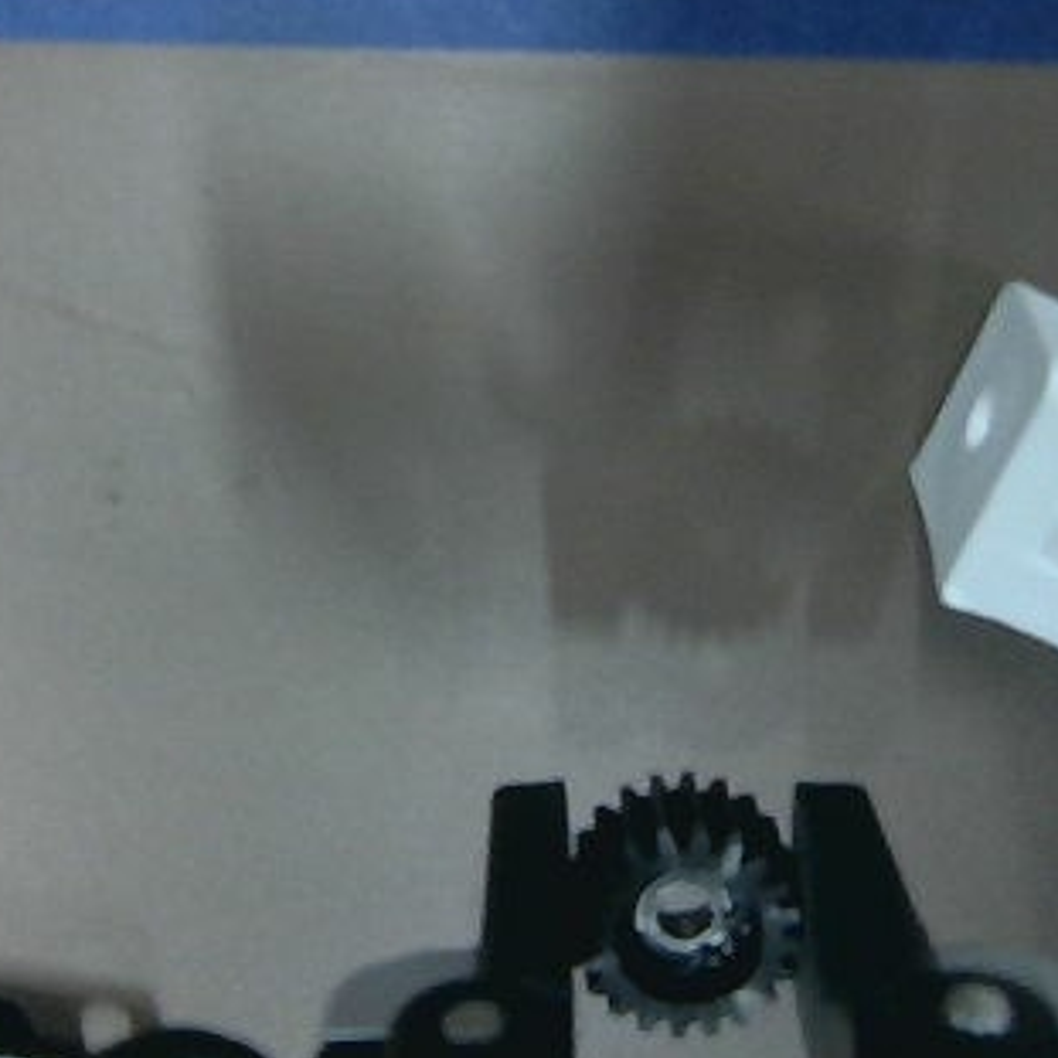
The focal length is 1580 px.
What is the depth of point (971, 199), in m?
0.16
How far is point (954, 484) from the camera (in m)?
0.15
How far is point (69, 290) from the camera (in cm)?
17.0
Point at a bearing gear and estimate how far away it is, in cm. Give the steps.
Location: (678, 869)
Edges: (592, 909), (789, 897)
Size in the image = sqrt((789 - 592)^2 + (909 - 897)^2) = 197 px
Actual size: about 1.7 cm
Depth = focal length * actual size / size in the image = 1580 * 1.7 / 197 = 13.6 cm
